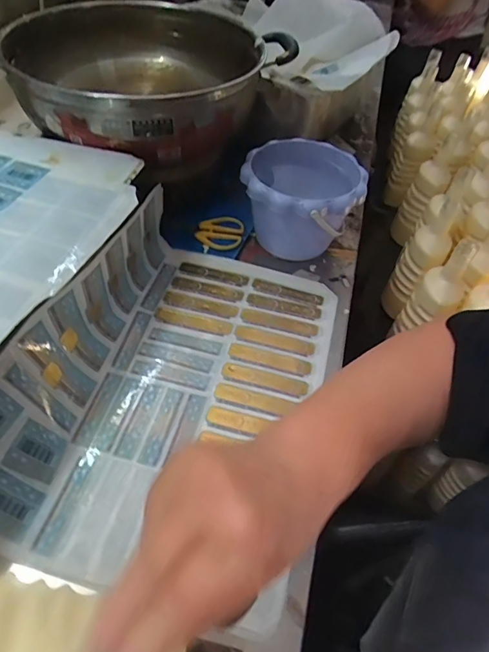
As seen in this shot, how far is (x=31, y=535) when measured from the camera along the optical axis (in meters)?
0.376

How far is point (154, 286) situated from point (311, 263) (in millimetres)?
215

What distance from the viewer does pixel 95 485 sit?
409 mm

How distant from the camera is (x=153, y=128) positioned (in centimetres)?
50.5

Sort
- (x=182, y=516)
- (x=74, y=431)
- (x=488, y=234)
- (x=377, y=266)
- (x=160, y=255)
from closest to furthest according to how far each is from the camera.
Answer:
(x=182, y=516), (x=74, y=431), (x=160, y=255), (x=488, y=234), (x=377, y=266)

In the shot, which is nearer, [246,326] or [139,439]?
[139,439]

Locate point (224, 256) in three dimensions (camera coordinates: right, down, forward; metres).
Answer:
(-0.027, -0.093, 0.610)

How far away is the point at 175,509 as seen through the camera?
20.7 centimetres

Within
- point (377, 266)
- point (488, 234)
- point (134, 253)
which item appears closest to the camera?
point (134, 253)

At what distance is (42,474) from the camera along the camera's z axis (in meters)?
0.404

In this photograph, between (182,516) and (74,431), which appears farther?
(74,431)

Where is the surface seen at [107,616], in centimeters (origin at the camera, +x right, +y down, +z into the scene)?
(-6.0, 12.7, 20.0)

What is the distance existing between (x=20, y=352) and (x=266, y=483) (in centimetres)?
27.5

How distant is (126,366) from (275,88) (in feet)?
1.536

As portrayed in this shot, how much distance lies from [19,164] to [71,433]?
29.8 centimetres

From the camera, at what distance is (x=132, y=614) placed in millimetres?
196

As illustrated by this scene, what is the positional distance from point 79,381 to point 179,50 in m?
0.543

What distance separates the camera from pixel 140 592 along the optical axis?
19.5 centimetres

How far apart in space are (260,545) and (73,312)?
0.327m

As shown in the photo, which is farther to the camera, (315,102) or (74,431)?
(315,102)

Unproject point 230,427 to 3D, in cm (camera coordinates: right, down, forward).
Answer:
(-1.4, 10.1, 45.5)

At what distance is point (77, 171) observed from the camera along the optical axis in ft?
1.629

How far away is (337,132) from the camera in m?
0.829
